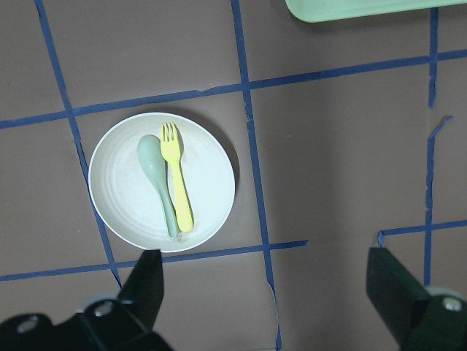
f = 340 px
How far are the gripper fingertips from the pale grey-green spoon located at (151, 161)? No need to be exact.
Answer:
0.33 metres.
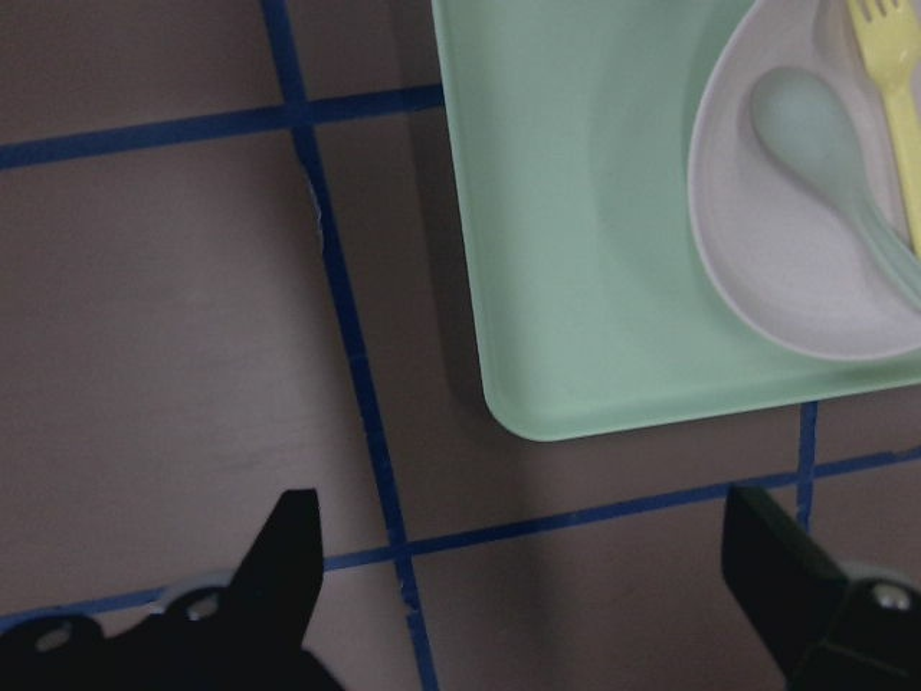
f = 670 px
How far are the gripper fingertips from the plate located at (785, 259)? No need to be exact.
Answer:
0.25 metres.
